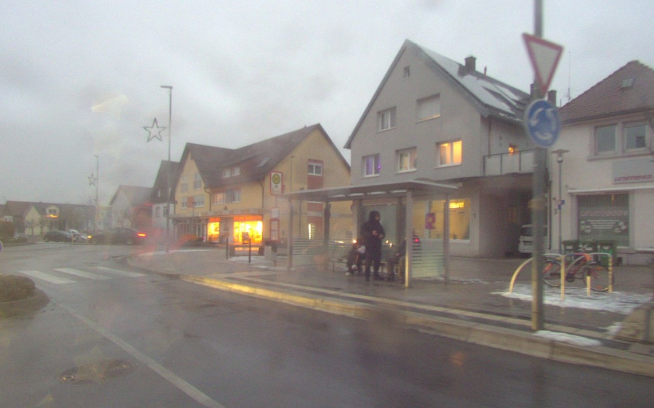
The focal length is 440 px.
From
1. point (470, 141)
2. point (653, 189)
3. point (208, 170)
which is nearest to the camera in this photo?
point (653, 189)

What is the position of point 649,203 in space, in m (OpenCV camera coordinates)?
(13.05, -0.01, 18.48)

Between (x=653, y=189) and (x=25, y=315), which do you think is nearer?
(x=25, y=315)

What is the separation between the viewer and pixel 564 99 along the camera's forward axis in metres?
5.56

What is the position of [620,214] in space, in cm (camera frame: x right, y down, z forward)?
(1249, 45, 1933)

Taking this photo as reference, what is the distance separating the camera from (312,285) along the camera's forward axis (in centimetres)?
979

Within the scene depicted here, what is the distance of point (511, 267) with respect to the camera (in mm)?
25031

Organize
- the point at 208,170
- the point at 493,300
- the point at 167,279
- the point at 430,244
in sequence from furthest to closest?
the point at 208,170
the point at 167,279
the point at 430,244
the point at 493,300

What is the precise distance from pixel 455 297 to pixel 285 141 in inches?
1631

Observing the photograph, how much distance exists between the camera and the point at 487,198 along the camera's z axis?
23533 millimetres

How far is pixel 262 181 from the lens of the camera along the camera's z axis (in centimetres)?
4185

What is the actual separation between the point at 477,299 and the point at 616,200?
50.2 feet

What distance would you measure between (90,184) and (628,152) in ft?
136

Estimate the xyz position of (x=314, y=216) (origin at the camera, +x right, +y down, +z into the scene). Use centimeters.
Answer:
(-130, 125, 4517)

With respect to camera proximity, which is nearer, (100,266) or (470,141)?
(100,266)

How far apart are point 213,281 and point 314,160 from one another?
116 ft

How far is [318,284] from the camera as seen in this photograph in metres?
9.96

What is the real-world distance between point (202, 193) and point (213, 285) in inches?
1709

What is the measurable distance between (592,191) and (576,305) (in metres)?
14.4

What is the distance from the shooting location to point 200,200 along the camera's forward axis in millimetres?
52970

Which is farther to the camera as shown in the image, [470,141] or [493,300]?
[470,141]

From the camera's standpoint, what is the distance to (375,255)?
11063mm

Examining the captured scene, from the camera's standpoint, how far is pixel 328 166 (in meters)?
46.7
